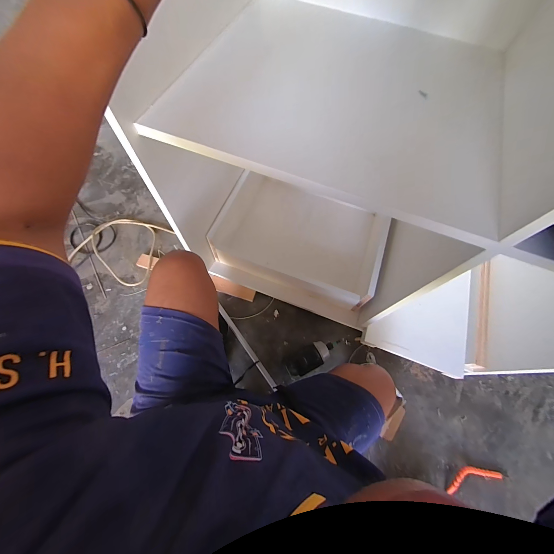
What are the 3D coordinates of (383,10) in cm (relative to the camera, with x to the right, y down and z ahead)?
(22.6, -56.7, 52.3)

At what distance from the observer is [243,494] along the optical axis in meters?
0.163

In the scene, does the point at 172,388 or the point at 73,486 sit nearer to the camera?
the point at 73,486

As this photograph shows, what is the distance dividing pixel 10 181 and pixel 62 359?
0.122 metres

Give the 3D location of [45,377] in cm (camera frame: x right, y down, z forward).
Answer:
(-12.9, 5.6, 13.6)

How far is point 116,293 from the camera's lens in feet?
3.019

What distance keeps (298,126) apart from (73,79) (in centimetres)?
38.1

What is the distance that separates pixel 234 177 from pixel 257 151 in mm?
310

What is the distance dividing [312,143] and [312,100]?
8.4 centimetres

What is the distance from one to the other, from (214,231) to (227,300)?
27.0 centimetres

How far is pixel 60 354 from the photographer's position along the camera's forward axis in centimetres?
14.7

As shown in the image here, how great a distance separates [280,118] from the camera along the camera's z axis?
475mm

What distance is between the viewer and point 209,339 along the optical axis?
0.502 metres

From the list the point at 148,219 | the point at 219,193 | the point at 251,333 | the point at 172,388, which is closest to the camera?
the point at 172,388

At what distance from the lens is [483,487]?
0.726 metres

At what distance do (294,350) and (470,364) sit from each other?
55.5cm

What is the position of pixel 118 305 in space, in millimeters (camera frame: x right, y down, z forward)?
(-580, 106, 897)

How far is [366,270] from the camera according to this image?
2.907ft

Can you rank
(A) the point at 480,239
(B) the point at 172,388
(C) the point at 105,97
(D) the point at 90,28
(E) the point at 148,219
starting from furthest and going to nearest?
(E) the point at 148,219 > (B) the point at 172,388 > (A) the point at 480,239 > (C) the point at 105,97 > (D) the point at 90,28

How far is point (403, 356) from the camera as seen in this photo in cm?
78.9

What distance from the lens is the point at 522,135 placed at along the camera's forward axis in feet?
1.161

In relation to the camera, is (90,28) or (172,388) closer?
(90,28)

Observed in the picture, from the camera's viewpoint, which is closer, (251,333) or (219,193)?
(219,193)
